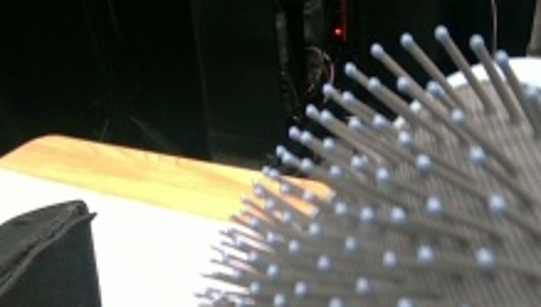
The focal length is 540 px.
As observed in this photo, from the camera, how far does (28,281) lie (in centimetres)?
7.6

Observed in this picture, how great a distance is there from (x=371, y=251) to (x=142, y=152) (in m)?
0.497

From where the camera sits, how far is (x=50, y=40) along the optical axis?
4.752 feet

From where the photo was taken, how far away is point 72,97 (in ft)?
5.011

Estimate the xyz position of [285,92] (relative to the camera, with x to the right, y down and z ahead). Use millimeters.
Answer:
(50, -185, 1704)

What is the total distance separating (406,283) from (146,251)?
13.10 inches

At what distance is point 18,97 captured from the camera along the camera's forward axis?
4.588 ft

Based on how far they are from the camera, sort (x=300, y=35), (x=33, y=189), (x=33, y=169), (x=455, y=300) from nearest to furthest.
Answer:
(x=455, y=300)
(x=33, y=189)
(x=33, y=169)
(x=300, y=35)

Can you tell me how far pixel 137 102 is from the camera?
5.111ft

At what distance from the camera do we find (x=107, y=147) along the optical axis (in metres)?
0.574

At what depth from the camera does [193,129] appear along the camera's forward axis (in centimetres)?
150.3

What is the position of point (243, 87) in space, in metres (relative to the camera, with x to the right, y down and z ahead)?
(-0.072, -0.178, 1.523)

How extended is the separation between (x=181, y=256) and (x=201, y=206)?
0.072m

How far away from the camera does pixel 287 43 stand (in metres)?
1.763

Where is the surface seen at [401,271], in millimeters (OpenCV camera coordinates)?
(19, 17, 74)

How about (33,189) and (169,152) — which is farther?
(169,152)

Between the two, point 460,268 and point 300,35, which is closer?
point 460,268

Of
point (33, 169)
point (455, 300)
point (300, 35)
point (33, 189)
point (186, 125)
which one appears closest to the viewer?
point (455, 300)

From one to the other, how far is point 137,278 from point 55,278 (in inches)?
11.35

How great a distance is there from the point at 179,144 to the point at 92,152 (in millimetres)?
998

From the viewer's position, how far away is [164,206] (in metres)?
0.444

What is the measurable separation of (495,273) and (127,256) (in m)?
0.345

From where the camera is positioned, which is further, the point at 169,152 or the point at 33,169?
the point at 169,152
